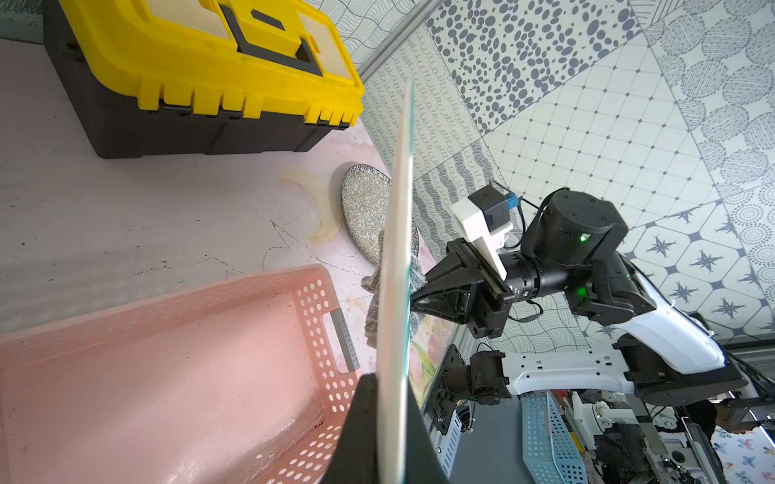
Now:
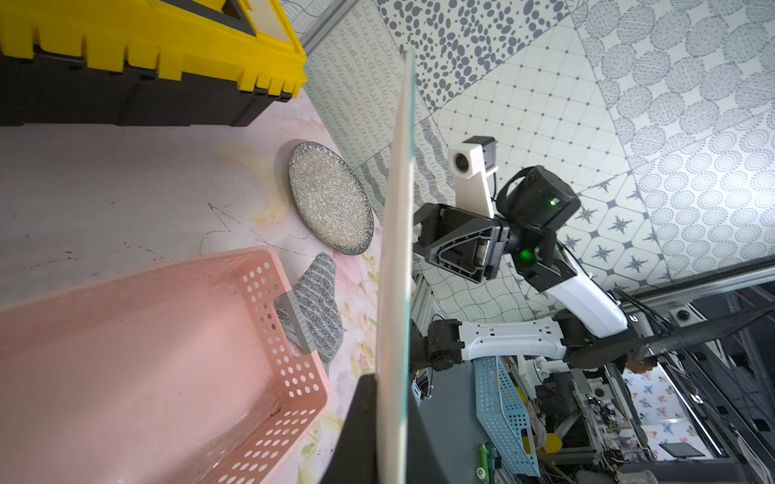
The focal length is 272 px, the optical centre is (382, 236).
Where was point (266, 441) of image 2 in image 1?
[310, 452]
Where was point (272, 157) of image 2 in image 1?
[327, 179]
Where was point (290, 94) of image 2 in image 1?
[347, 124]
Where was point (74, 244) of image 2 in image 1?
[169, 255]
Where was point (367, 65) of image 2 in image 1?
[420, 90]
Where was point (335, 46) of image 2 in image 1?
[389, 74]
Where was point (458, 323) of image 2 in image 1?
[501, 355]
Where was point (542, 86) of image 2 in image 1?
[608, 107]
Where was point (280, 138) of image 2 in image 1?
[335, 161]
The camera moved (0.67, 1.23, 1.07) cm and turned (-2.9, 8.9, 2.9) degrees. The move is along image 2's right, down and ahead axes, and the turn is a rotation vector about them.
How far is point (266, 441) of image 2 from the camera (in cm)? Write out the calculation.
Match in image 1: (310, 452)
Lens distortion: small, but non-square pixels can throw off triangulation
Depth: about 30.7 cm
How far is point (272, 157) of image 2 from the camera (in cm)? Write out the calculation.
Match in image 1: (327, 179)
Lens distortion: small
Corrected for the turn = (327, 179) rotated by (2.9, -8.9, -2.9) degrees = (277, 166)
Parallax in y = 166 - 157 = 9 px, too small to triangulate
Depth: about 53.1 cm
